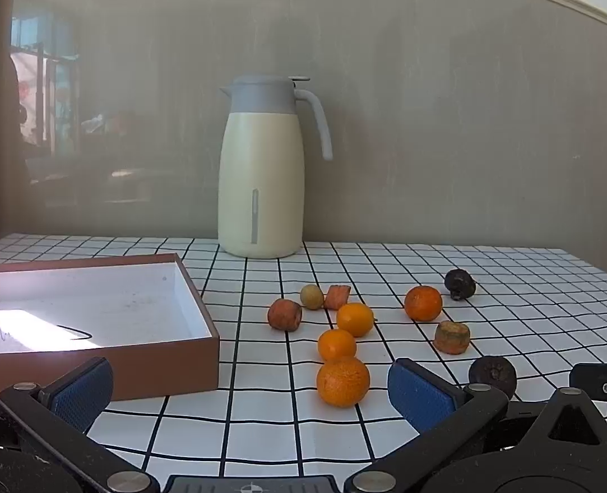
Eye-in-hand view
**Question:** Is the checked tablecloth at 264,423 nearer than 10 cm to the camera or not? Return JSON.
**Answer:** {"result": false}

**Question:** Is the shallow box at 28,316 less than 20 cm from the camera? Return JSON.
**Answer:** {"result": false}

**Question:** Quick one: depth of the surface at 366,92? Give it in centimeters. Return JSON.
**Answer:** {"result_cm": 70}

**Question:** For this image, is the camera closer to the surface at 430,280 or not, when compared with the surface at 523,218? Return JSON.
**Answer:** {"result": true}

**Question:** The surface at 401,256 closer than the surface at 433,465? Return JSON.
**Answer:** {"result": false}

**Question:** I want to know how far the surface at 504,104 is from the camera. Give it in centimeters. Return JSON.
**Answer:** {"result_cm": 73}

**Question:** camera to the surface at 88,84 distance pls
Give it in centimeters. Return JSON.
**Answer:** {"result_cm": 65}

